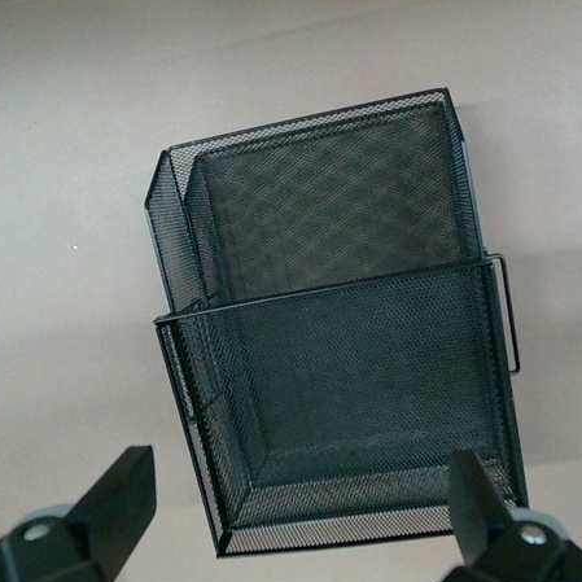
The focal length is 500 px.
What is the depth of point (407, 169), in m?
0.480
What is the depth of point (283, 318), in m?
0.515
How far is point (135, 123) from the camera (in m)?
0.501
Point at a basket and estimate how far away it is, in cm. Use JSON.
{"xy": [297, 511], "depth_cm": 42.5}
